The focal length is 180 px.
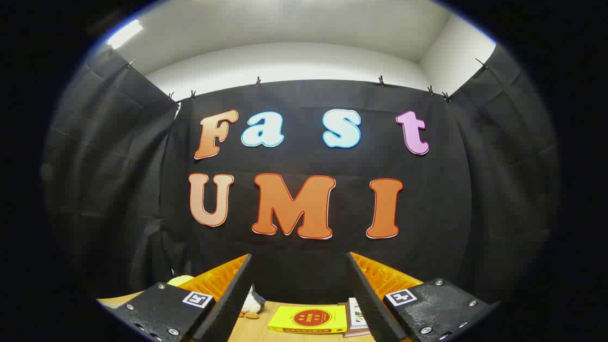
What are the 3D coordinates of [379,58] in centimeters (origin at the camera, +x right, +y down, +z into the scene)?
(56.4, -97.9, 99.3)

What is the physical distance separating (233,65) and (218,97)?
15.86 inches

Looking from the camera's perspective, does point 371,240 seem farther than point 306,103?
No

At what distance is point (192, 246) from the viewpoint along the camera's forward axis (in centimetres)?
78.7

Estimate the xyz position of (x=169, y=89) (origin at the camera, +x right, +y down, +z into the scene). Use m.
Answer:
(-1.243, -0.908, 1.142)

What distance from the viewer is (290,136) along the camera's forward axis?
844 mm

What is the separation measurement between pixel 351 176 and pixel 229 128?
0.707 meters

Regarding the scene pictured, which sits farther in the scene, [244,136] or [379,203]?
[244,136]

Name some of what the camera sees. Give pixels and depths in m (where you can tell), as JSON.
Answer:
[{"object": "white booklet", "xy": [357, 316]}, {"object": "small pale soft toy", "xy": [250, 305], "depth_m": 0.430}, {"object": "yellow book", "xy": [308, 319]}]

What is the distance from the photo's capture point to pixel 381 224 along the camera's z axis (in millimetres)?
678

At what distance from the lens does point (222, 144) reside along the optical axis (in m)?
0.890

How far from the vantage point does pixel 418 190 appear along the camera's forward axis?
0.695 meters

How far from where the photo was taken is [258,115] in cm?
90.7

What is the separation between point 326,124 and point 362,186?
37.7cm

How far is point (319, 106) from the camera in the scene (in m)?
0.873

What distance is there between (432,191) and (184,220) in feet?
4.325

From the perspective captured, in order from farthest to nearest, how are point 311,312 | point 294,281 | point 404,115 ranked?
point 404,115 > point 294,281 > point 311,312

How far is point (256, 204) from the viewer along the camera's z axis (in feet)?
2.538
